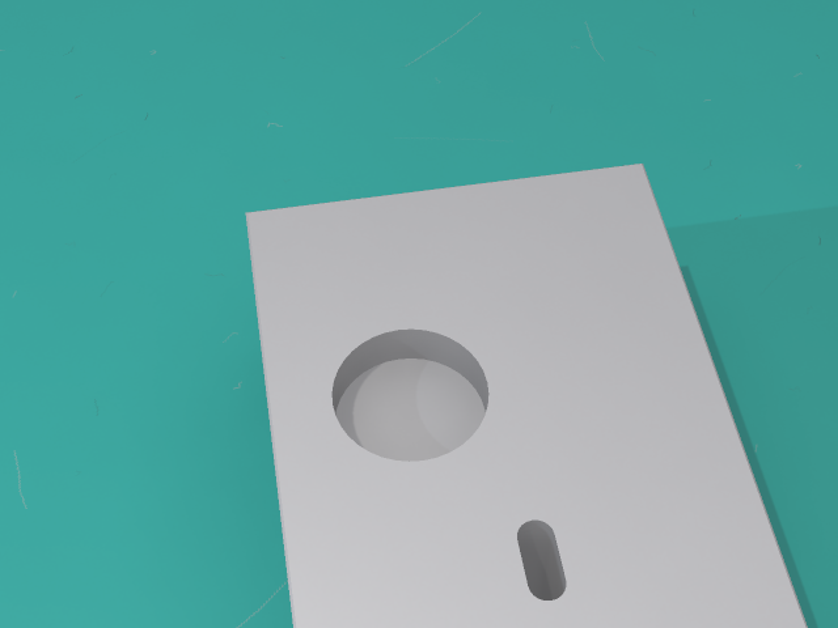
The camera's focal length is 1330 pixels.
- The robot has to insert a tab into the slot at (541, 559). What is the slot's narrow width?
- around 7 mm
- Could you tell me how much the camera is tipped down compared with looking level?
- around 54 degrees
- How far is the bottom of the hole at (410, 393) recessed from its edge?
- around 10 mm
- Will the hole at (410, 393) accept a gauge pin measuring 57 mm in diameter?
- no
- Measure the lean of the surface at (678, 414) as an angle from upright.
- around 90 degrees
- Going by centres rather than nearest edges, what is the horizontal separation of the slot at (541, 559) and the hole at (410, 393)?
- around 42 mm
